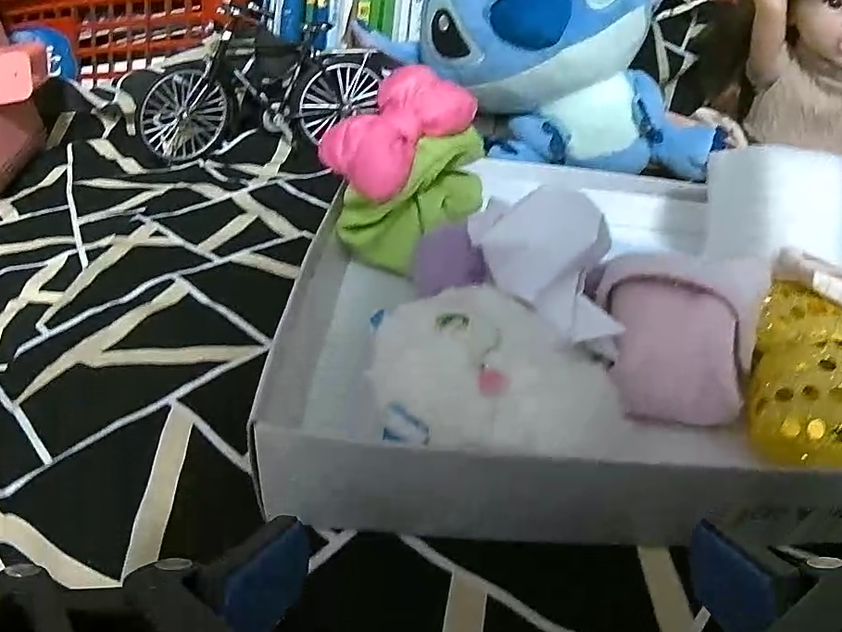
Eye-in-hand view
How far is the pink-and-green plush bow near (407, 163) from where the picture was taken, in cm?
~26.6 cm
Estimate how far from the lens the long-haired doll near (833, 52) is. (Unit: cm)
~39.9 cm
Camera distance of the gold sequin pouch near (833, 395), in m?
~0.218 m
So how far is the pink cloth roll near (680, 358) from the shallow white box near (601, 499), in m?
~0.064 m
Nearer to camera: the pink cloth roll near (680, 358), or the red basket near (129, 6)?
The pink cloth roll
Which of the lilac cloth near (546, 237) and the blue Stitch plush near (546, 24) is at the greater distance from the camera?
The blue Stitch plush
